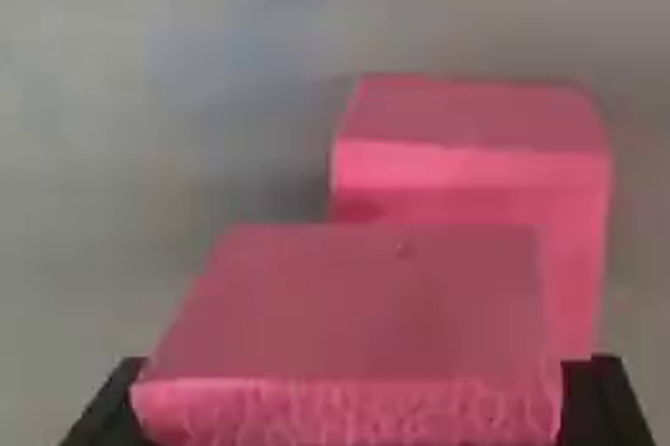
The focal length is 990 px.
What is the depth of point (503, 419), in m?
0.12
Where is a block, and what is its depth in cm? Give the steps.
Location: (431, 149)
Endpoints: (333, 200), (606, 226)
Span in the image = √((606 - 333)² + (226 - 200)²) = 274 px
Real span ≈ 6.0 cm
Distance = focal length × real span / span in the image = 990 × 6.0 / 274 = 21.7 cm
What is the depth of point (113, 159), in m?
0.28
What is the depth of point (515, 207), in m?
0.21
